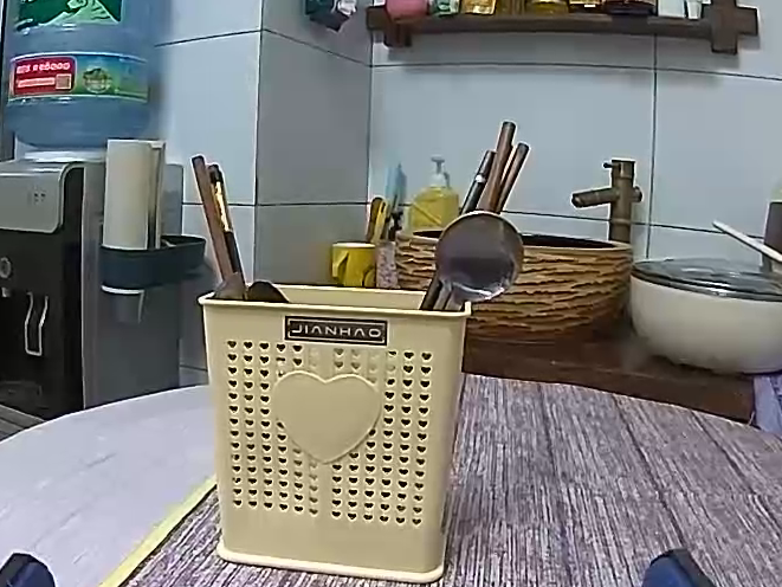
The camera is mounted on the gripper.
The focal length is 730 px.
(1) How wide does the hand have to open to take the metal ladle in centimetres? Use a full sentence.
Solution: The breadth of the metal ladle is about 4.7 cm.
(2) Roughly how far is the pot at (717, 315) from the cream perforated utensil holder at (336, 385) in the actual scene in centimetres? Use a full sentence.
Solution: The distance separating the pot at (717, 315) and the cream perforated utensil holder at (336, 385) is roughly 65.9 cm.
